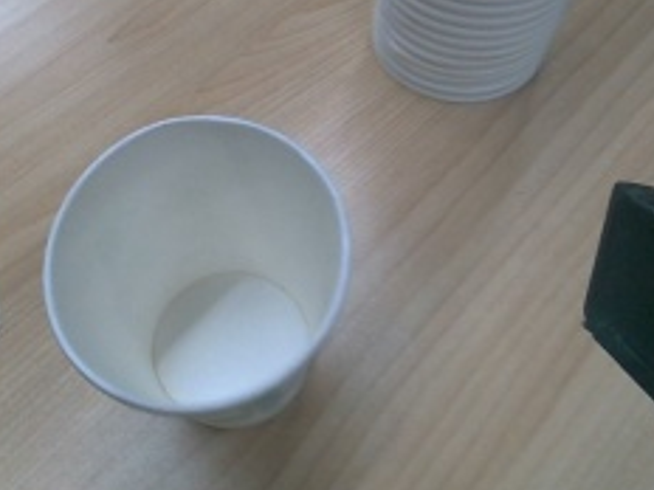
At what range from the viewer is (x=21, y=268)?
0.220 m

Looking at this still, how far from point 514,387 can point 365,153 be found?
10.1 cm

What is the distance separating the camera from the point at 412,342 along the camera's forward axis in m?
0.212

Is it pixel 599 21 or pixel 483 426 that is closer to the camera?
pixel 483 426

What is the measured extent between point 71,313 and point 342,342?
96 millimetres

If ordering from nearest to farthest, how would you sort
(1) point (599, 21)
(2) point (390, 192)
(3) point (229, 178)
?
(3) point (229, 178)
(2) point (390, 192)
(1) point (599, 21)

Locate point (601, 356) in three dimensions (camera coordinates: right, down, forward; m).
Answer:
(0.088, 0.036, 0.212)

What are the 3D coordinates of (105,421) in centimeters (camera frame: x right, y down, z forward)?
(-7.3, 5.8, 19.7)

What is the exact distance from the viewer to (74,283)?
0.493 ft

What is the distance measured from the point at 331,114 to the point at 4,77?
0.151m

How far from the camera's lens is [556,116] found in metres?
0.255

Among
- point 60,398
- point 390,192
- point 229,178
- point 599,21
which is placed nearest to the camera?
point 229,178

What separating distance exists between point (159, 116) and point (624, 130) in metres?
0.187

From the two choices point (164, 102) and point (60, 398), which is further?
point (164, 102)

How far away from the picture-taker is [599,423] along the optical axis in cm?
20.3

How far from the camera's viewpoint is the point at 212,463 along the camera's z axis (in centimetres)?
19.3

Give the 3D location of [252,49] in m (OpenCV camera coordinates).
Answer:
(-0.034, -0.088, 0.270)

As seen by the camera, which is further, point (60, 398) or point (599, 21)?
point (599, 21)

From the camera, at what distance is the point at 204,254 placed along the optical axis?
8.20 inches

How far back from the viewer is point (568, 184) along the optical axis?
0.790 ft

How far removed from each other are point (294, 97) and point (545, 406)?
5.90 inches

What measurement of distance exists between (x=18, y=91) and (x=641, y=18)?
278 mm

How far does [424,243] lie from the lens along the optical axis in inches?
9.01
